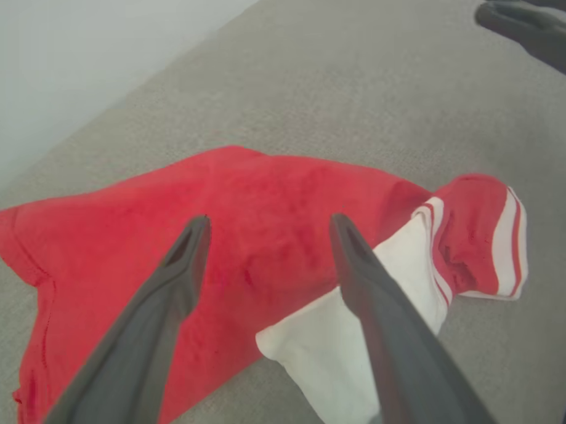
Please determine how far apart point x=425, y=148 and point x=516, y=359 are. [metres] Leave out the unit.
0.179
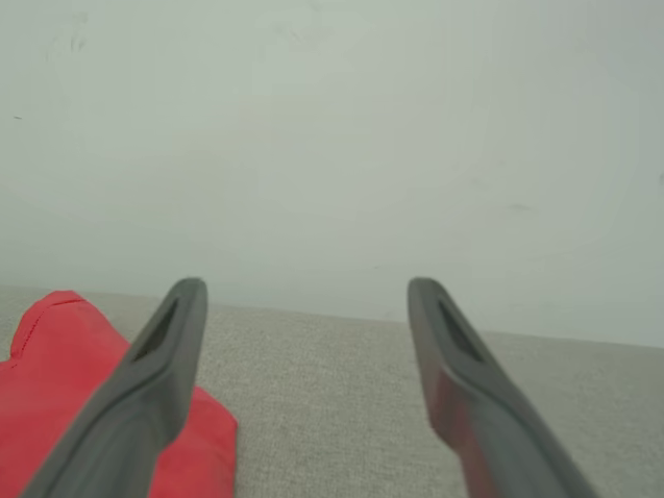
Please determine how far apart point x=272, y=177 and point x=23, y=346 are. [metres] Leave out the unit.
0.356
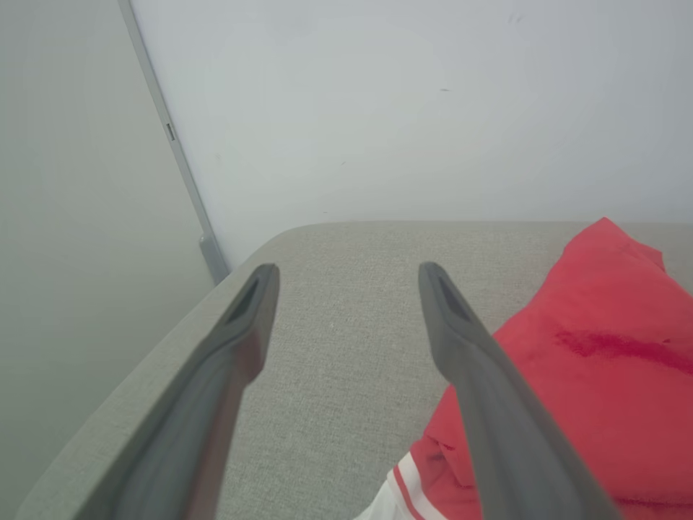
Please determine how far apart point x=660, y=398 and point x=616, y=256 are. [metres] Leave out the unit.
0.111
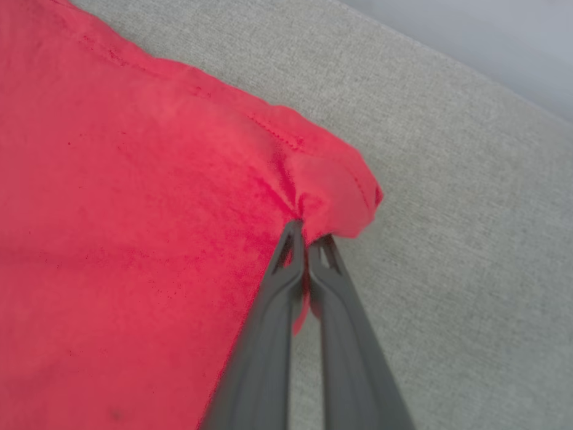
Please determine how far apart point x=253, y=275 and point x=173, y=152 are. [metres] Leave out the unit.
0.084
